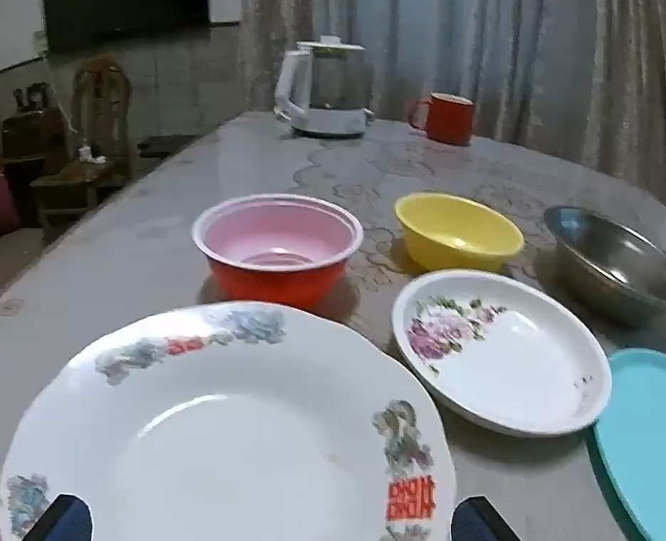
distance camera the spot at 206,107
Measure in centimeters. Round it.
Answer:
205
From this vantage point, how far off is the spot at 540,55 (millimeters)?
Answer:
1625
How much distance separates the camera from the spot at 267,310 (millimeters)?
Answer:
243
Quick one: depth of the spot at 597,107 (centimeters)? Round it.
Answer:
160
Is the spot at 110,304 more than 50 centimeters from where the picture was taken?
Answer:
no
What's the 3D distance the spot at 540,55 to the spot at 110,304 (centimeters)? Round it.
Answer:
200
